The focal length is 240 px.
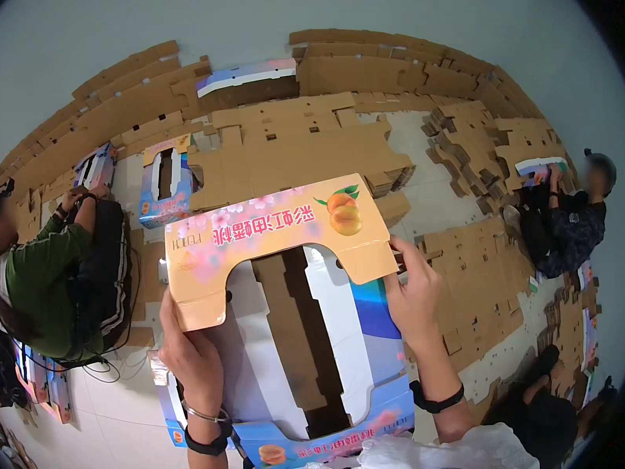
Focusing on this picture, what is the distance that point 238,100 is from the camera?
3.719 feet

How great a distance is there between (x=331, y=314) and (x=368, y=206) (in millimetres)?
131

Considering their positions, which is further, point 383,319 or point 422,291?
point 383,319

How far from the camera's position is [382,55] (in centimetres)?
105.4

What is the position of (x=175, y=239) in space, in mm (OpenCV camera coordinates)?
(-154, 7, 240)

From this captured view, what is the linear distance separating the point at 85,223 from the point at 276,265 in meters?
0.73

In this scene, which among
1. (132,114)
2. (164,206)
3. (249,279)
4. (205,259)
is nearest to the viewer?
(205,259)

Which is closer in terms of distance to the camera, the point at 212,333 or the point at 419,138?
the point at 212,333

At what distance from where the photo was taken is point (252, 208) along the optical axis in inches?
10.35

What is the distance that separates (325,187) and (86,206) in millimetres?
816

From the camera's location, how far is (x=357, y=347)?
0.879 feet

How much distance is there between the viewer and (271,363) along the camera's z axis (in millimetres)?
250

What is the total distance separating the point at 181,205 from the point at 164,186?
0.465ft

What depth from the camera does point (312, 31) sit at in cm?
82.4

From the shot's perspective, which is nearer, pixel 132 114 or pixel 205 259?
pixel 205 259

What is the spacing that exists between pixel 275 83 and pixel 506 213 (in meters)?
1.48

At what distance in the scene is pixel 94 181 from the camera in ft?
2.40

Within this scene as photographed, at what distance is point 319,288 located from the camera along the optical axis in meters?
0.27

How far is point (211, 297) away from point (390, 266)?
0.19 meters

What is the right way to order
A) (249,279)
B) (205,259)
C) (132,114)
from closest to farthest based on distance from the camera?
(205,259), (249,279), (132,114)

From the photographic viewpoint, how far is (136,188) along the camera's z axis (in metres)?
0.95

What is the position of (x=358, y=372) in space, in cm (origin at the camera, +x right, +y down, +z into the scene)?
(6.2, 17.5, 26.5)

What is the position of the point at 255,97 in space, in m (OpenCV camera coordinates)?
(-0.303, -0.756, 1.142)
